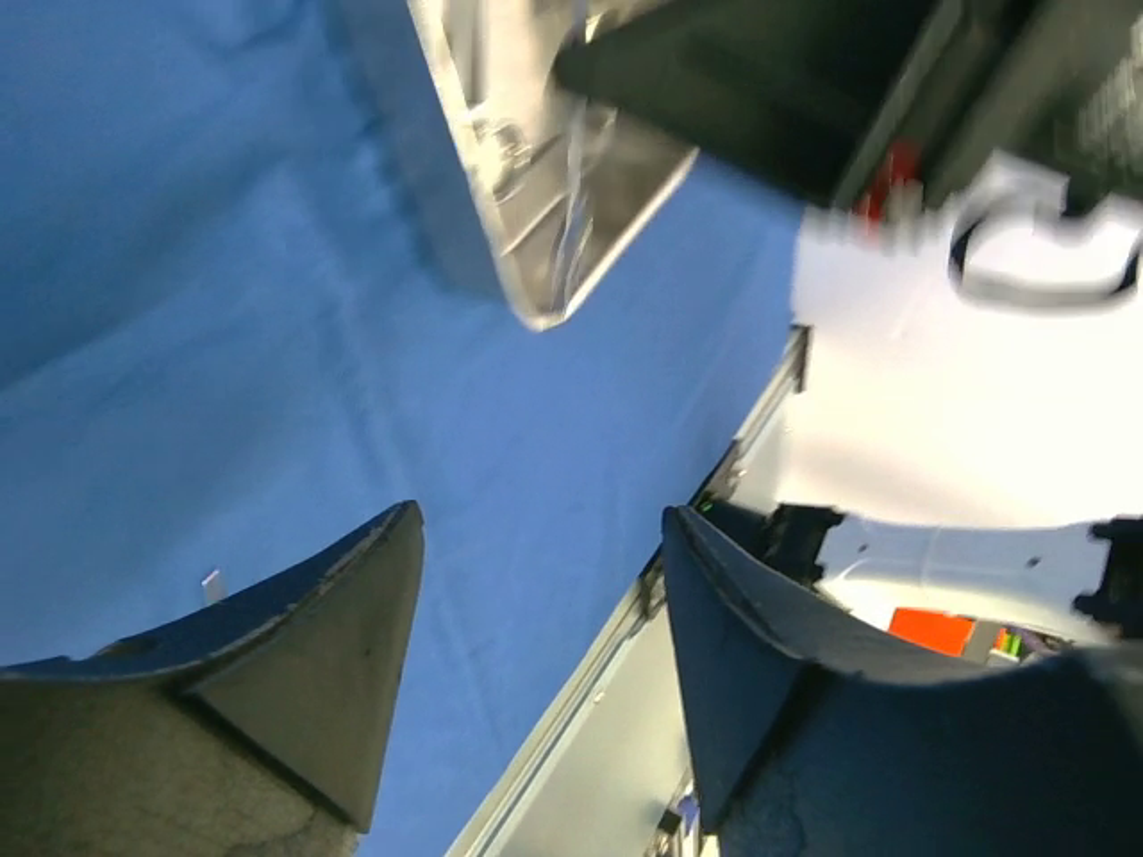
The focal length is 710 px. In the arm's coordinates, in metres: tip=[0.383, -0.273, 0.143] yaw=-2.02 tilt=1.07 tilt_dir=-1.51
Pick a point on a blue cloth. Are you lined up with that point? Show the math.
Blue cloth: at (243, 366)
Where the gripper would land if lowered vertically: (212, 398)
Error right in the picture ≈ 0.011 m
Error up in the picture ≈ 0.007 m
Picture right, in the arm's axes = (cos(yaw), sin(yaw)) = (cos(-2.02), sin(-2.02)) = (-0.434, -0.901)
Picture up, in the arm's axes = (-sin(yaw), cos(yaw)) = (0.901, -0.434)
Move = error right · picture right + error up · picture up = 0.011 · (-0.434, -0.901) + 0.007 · (0.901, -0.434) = (0.002, -0.013) m
Goal = tip + move = (0.383, -0.273) + (0.002, -0.013) = (0.385, -0.286) m
Distance to move = √(0.002² + (-0.013)²) = 0.013 m
Lined up (within 0.02 m)? 0.013 < 0.02, so yes
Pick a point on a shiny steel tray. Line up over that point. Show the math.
Shiny steel tray: at (533, 186)
Where the gripper would land if lowered vertically: (212, 398)
Error right in the picture ≈ 0.163 m
Error up in the picture ≈ 0.047 m
Picture right, in the arm's axes = (cos(yaw), sin(yaw)) = (cos(-2.02), sin(-2.02)) = (-0.434, -0.901)
Picture up, in the arm's axes = (-sin(yaw), cos(yaw)) = (0.901, -0.434)
Move = error right · picture right + error up · picture up = 0.163 · (-0.434, -0.901) + 0.047 · (0.901, -0.434) = (-0.028, -0.167) m
Goal = tip + move = (0.383, -0.273) + (-0.028, -0.167) = (0.355, -0.440) m
Distance to move = √((-0.028)² + (-0.167)²) = 0.169 m
Already lined up (within 0.02 m)? 0.169 ≥ 0.02, so no
